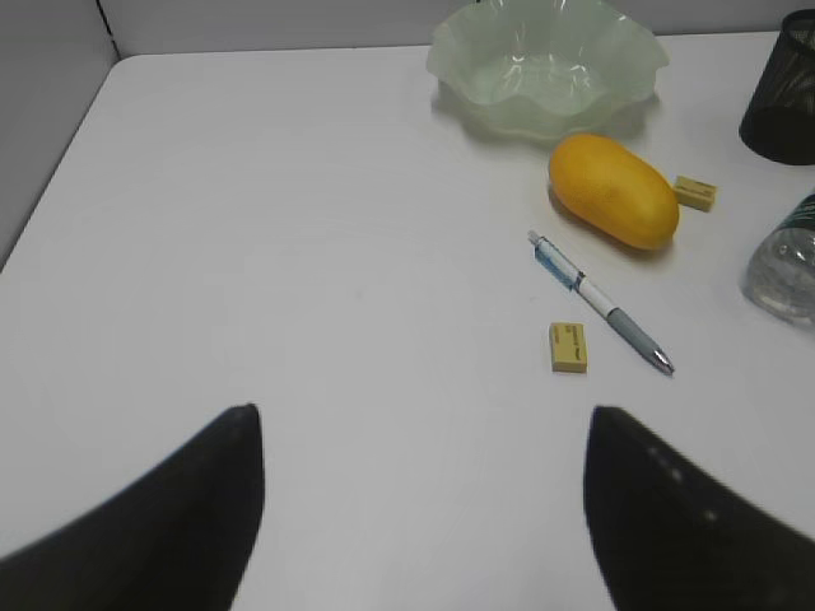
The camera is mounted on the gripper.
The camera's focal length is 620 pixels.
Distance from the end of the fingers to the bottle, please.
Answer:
It measures 39.0 centimetres.
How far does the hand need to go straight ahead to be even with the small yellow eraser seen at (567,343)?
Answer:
Estimated 27.0 centimetres.
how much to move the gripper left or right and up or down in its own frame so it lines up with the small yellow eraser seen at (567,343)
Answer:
Move 10.1 centimetres right and 11.2 centimetres down.
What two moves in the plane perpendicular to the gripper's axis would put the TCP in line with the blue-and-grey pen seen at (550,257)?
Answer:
Move 10.2 centimetres right and 7.8 centimetres down.
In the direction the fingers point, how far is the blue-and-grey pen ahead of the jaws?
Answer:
I'd say 34.4 centimetres.
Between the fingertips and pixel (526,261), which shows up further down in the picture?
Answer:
The fingertips are further down in the picture.
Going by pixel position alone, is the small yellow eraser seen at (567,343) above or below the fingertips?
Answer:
The small yellow eraser seen at (567,343) appears above the fingertips in the shot.
